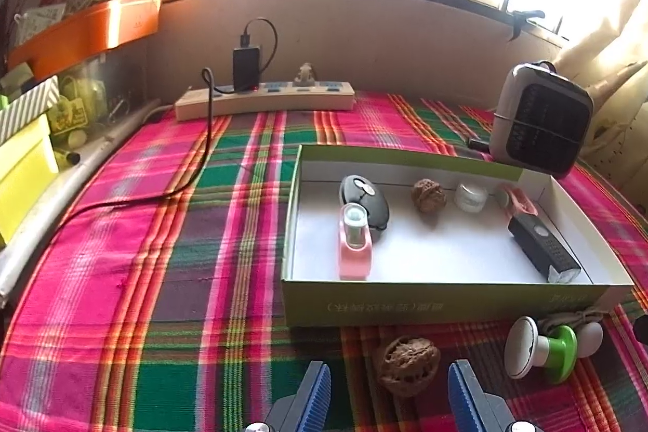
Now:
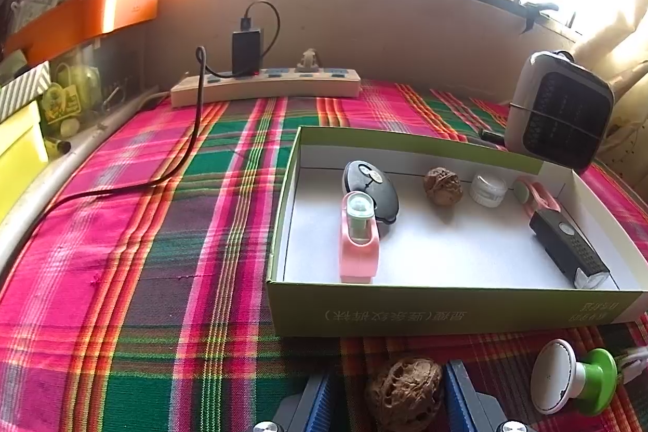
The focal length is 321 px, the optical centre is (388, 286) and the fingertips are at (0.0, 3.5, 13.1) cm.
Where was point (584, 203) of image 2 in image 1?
[561, 205]
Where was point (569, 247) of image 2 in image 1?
[542, 247]
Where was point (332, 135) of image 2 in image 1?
[329, 152]
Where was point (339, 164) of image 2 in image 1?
[336, 177]
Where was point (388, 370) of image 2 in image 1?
[380, 350]
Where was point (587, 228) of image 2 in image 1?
[565, 229]
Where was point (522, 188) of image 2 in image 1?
[503, 194]
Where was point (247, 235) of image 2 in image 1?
[258, 242]
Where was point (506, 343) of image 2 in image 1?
[483, 331]
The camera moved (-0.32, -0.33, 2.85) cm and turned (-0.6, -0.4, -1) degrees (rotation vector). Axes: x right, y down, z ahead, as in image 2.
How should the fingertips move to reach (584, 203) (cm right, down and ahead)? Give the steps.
In image 1: (561, 205)
Lens distortion: too large to triangulate
Depth by eye ≈ 23.5 cm
Right of the camera ≈ 17.1 cm
Down from the camera ≈ -7.3 cm
From the fingertips = (right, down, depth) − fingertips = (17.1, -7.3, 23.5) − (0.0, 3.5, 13.1) = (17.1, -10.8, 10.4) cm
If I closed now, would that point be between the fingertips? no
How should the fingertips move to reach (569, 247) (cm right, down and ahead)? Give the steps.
In image 1: (542, 247)
Lens distortion: too large to triangulate
Depth by eye ≈ 18.3 cm
Right of the camera ≈ 11.7 cm
Down from the camera ≈ -2.5 cm
From the fingertips = (right, down, depth) − fingertips = (11.7, -2.5, 18.3) − (0.0, 3.5, 13.1) = (11.7, -6.0, 5.2) cm
If I closed now, would that point be between the fingertips? no
